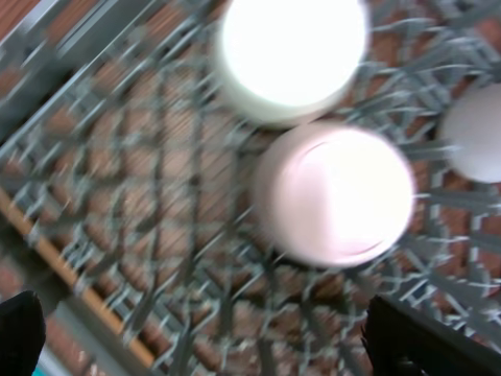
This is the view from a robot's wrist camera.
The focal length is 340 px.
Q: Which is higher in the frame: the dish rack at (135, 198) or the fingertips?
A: The dish rack at (135, 198).
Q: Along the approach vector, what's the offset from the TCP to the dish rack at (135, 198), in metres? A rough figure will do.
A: 0.23 m.
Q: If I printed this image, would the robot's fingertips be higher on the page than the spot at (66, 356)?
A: Yes.
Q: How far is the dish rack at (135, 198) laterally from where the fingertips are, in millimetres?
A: Left by 69 mm.
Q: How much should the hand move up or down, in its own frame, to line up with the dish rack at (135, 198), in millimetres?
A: Down by 80 mm.
